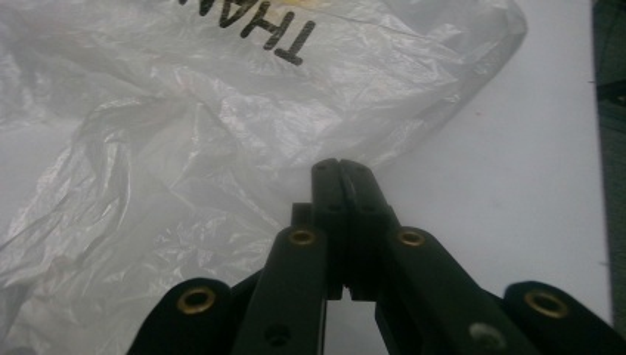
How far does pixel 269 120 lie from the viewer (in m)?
0.164

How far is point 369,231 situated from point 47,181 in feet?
0.462

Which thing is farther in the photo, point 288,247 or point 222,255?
point 222,255

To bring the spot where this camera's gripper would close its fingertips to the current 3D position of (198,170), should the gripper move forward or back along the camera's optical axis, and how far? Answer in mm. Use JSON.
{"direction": "forward", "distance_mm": 33}

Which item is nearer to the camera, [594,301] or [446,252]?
[446,252]

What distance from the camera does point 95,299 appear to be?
0.106 m

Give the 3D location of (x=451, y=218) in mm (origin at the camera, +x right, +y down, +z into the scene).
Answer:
(61, 18, 141)

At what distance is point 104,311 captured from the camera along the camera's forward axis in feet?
0.344

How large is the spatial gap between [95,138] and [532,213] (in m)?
0.209

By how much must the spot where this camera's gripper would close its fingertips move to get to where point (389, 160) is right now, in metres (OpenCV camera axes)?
(0.028, -0.015, 0.041)

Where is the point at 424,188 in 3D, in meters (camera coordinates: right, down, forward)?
(0.052, 0.005, 0.149)

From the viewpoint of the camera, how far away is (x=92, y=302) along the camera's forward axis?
0.106 meters

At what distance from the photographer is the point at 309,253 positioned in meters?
0.067

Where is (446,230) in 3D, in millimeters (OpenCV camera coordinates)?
(58, 23, 138)

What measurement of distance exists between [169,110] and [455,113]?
0.150m

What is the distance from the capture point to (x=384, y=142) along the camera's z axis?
0.155 m

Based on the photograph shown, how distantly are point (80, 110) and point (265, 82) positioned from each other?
9.9 centimetres

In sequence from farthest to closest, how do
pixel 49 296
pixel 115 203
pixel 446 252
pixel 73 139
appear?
pixel 73 139
pixel 115 203
pixel 49 296
pixel 446 252

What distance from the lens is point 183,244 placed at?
0.122m

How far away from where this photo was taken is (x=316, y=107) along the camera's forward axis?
16.4 centimetres

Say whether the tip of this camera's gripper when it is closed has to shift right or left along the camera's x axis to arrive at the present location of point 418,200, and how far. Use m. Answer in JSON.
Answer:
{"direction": "right", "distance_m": 0.039}

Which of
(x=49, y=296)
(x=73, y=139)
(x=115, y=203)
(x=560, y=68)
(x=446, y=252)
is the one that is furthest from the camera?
(x=560, y=68)

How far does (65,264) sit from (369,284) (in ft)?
0.336

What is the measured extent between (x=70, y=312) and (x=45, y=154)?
87mm

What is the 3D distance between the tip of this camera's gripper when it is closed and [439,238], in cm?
5.4

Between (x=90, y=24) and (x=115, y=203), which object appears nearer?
(x=115, y=203)

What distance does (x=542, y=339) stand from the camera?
5.1 cm
